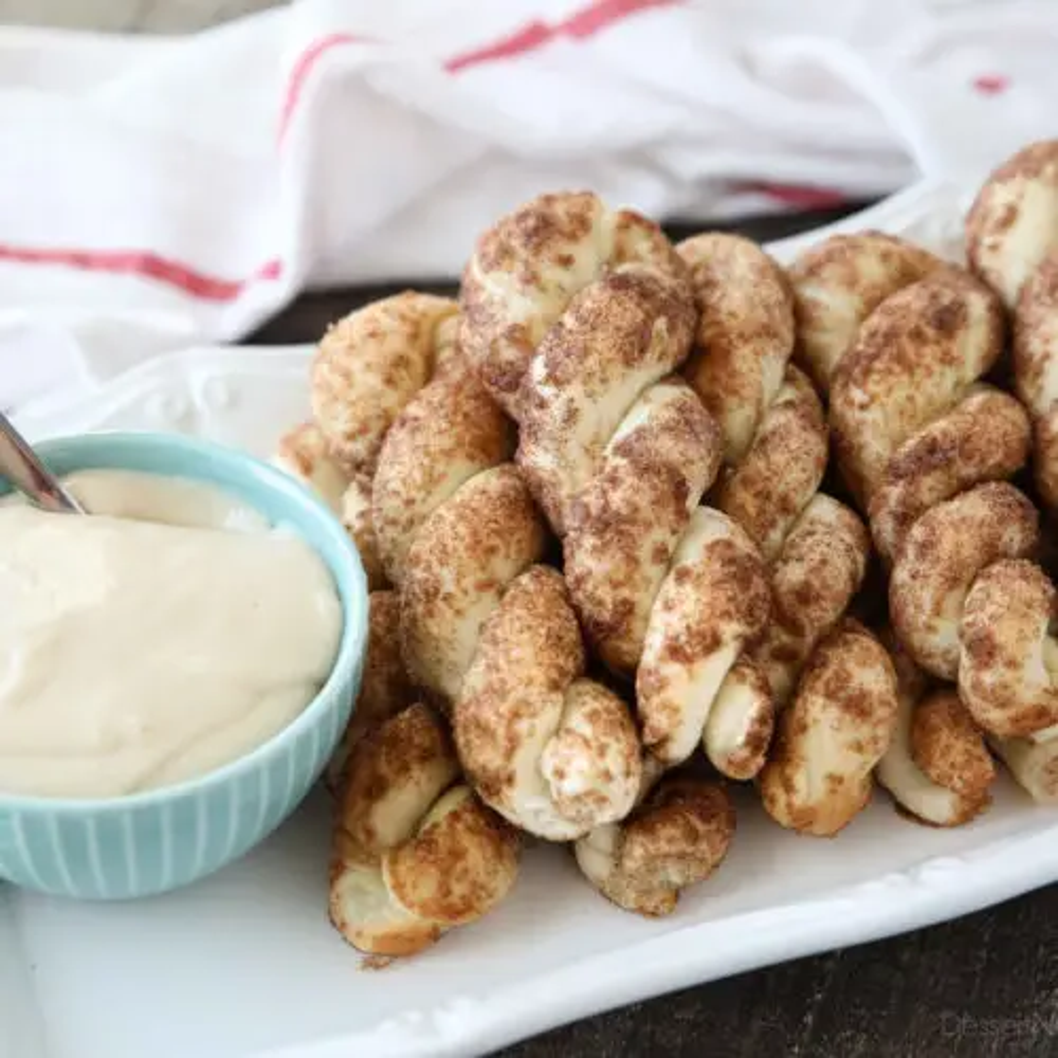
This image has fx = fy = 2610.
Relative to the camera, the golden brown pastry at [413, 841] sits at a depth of 50 cm.
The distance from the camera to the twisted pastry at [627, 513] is 50 cm.
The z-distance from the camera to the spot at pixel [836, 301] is 56 cm.
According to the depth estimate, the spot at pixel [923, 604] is 52 cm from the camera.
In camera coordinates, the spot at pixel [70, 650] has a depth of 48 cm.
